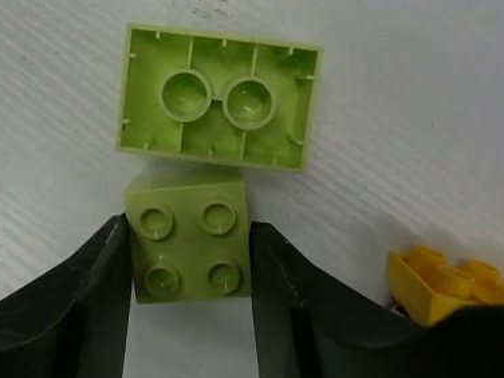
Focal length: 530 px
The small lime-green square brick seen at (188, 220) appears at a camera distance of 13.6 centimeters.
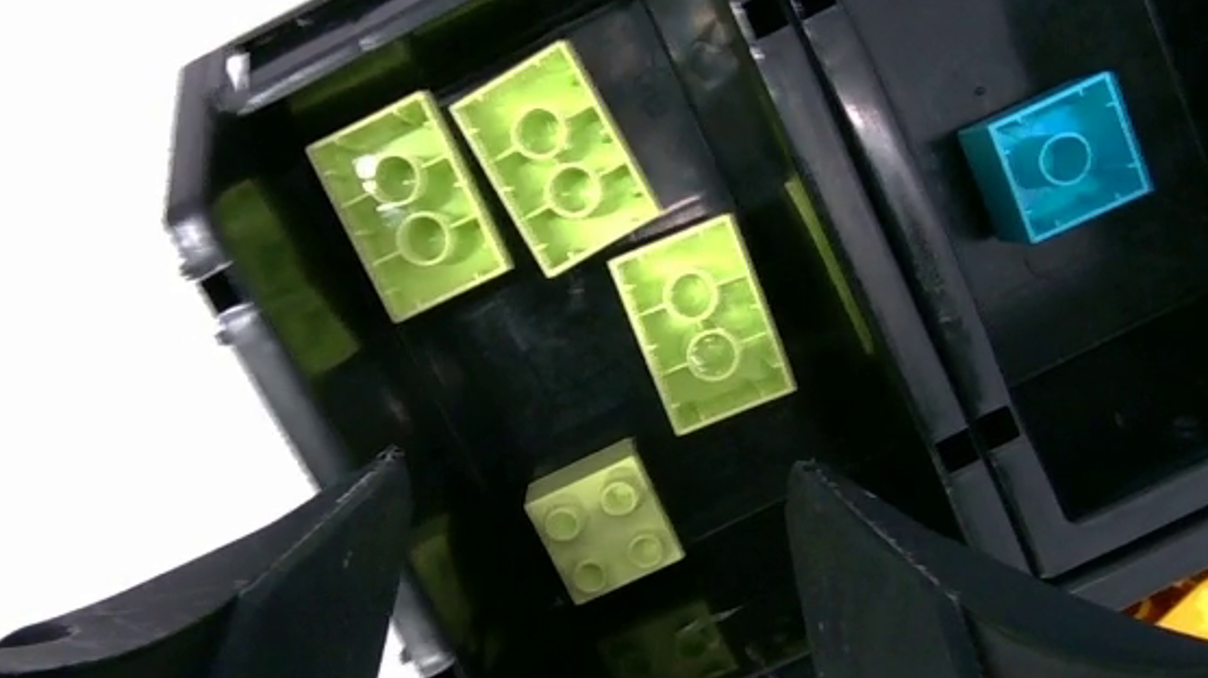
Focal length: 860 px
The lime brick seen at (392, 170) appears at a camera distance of 20.7 centimeters.
